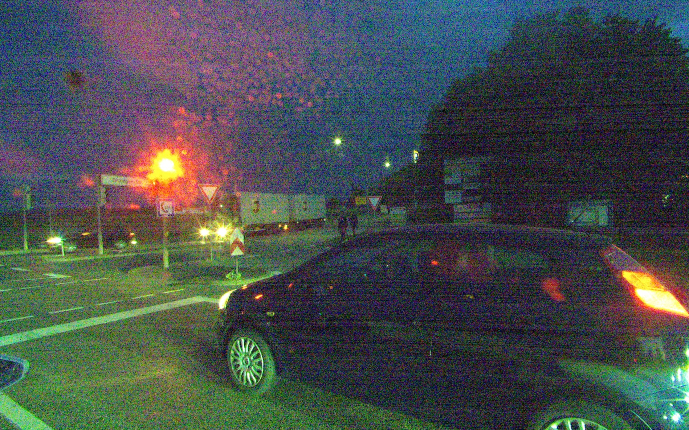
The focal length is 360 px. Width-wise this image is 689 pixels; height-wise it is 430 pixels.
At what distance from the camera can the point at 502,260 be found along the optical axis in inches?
87.0

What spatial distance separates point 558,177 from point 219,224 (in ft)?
79.3

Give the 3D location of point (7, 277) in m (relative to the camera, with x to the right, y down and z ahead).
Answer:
(-9.78, 1.76, 10.32)

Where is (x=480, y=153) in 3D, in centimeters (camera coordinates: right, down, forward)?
(969, -421, 2541)

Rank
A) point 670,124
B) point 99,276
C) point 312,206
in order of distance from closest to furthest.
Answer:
1. point 99,276
2. point 670,124
3. point 312,206

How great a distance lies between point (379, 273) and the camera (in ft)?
13.4

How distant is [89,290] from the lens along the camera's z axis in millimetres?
8262

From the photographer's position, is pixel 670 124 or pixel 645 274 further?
pixel 670 124

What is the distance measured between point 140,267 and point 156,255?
4979 mm

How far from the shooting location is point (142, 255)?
1699 centimetres

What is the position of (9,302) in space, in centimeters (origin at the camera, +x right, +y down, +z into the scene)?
(-650, 164, 689)

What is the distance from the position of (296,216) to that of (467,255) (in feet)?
123

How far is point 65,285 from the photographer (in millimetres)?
9025

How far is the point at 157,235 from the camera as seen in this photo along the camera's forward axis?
3263 centimetres

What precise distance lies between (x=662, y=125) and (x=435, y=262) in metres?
20.2

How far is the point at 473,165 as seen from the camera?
24686 millimetres

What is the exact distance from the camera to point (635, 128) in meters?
17.1

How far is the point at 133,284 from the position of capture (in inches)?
356

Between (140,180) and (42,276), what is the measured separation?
9097 millimetres

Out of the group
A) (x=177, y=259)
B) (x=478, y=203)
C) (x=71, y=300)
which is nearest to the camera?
(x=71, y=300)

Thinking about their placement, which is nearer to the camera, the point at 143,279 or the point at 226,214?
the point at 143,279

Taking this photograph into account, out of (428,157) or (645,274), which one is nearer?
(645,274)

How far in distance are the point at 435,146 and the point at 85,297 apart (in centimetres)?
2334
